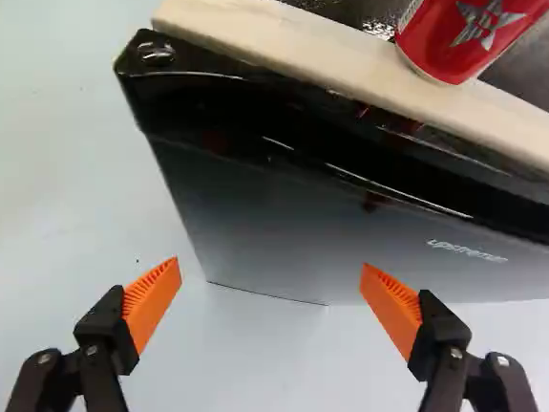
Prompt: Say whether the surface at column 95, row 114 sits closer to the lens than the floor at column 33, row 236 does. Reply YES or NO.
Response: NO

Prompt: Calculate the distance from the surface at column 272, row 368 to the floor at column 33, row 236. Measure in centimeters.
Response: 89.4 cm

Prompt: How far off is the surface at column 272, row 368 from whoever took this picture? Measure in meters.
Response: 0.737 m

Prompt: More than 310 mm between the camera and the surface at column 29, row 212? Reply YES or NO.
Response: YES

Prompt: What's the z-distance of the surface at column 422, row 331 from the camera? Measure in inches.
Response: 4.3 in

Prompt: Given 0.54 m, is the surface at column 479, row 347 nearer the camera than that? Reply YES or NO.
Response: NO

